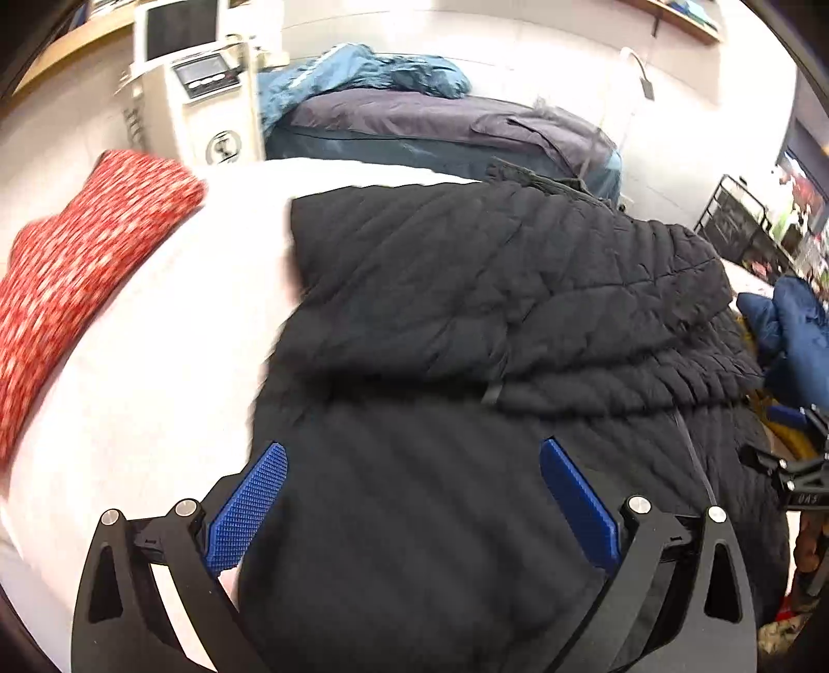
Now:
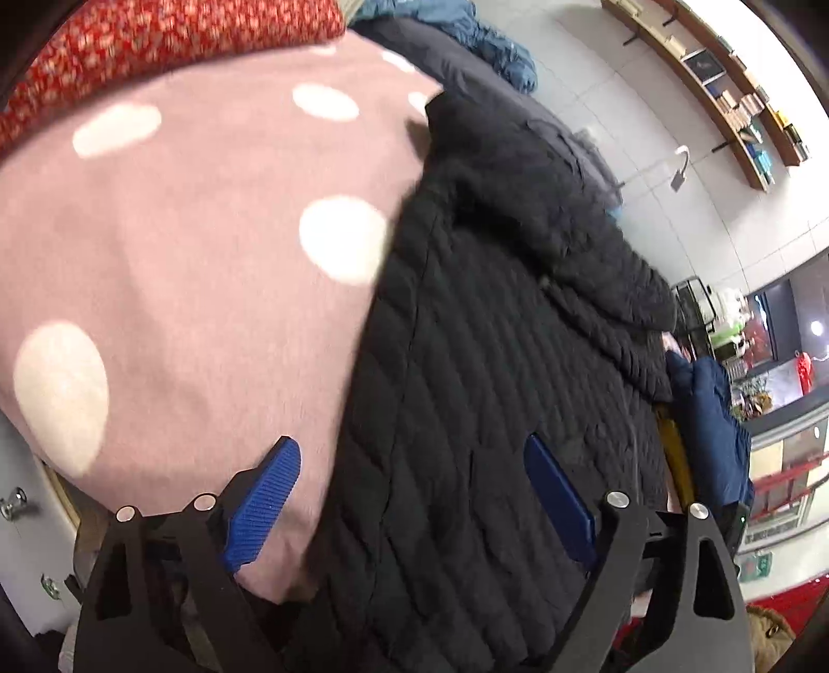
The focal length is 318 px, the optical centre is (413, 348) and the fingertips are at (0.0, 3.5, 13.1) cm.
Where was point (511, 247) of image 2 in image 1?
[411, 383]
